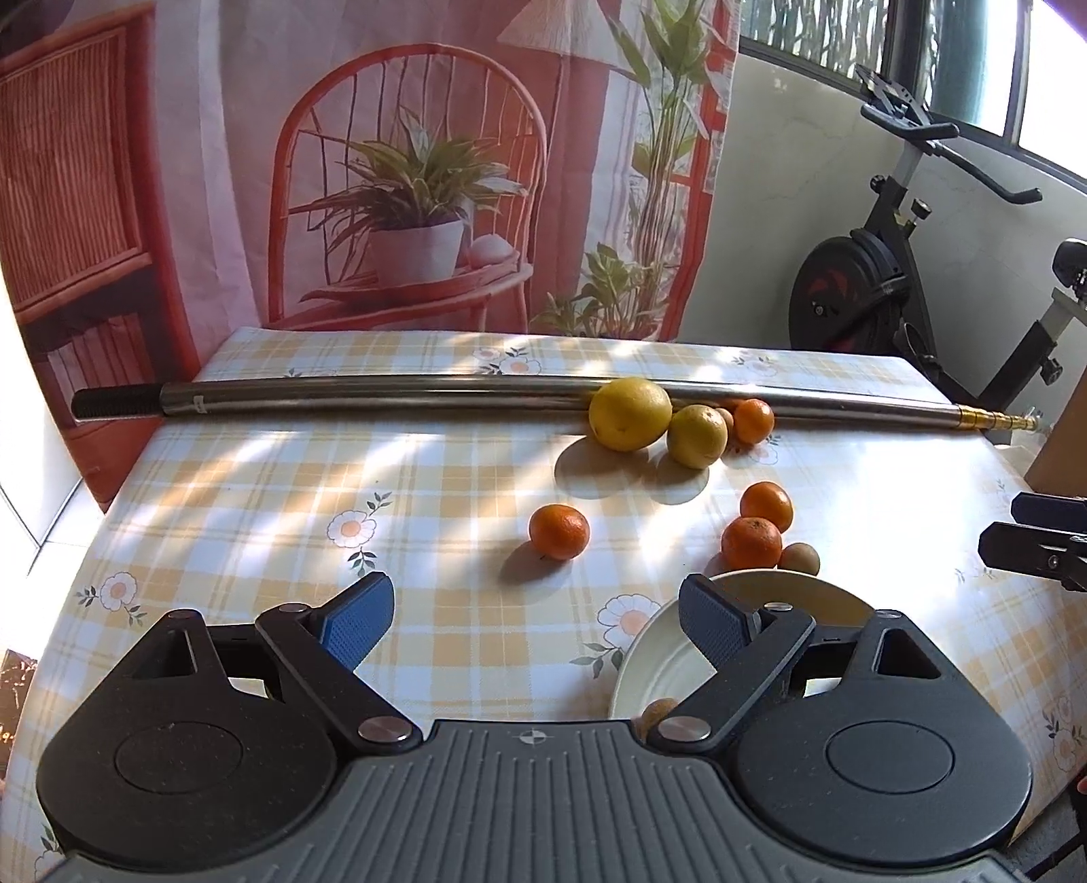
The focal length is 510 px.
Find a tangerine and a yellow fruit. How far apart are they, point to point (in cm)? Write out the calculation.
Tangerine: at (556, 528), depth: about 27.4 cm
Yellow fruit: at (628, 409), depth: about 34.1 cm
Gap in the image plane: about 8.9 cm
Depth gap = 34.1 - 27.4 = 6.7 cm
Total distance = sqrt(gap in the image plane^2 + depth gap^2) = sqrt(8.9^2 + 6.7^2) = 11.1 cm
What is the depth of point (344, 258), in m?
0.56
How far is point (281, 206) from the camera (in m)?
0.47
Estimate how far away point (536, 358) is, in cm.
47.0
